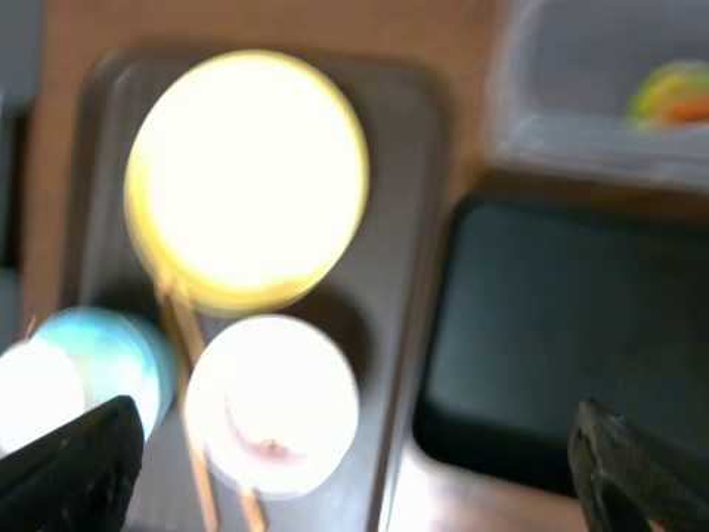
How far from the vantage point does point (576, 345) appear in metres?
0.337

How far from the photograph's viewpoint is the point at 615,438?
0.077 m

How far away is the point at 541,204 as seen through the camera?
33.6cm

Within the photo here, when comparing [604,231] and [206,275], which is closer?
[604,231]

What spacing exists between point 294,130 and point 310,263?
10.0 cm

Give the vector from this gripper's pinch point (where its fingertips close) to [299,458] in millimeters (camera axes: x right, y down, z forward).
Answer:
(-43, 118, 283)

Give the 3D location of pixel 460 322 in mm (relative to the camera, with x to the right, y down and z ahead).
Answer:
(77, 41, 351)

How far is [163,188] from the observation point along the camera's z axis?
0.374m

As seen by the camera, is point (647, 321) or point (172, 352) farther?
point (172, 352)

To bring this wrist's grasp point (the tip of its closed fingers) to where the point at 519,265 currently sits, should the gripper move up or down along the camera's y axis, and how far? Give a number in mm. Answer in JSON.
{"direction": "up", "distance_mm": 35}

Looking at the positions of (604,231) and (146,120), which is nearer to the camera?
(604,231)

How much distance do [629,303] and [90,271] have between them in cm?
42.0

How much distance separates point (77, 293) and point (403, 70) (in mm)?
325

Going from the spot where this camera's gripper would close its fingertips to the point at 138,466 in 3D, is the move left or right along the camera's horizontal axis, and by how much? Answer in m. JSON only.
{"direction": "left", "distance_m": 0.041}

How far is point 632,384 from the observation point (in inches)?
13.03

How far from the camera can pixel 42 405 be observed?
31.5cm

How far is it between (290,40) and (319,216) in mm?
139

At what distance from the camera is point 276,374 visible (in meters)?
0.376

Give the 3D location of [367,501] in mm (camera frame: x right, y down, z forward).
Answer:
(10, 182, 369)

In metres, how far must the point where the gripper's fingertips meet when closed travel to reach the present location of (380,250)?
0.269

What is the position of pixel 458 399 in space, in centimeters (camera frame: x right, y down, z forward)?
(7.7, 9.8, 35.4)

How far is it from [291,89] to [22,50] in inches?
9.51

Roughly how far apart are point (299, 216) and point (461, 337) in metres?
0.151

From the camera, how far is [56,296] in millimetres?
411

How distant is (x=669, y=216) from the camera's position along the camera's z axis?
32.1cm
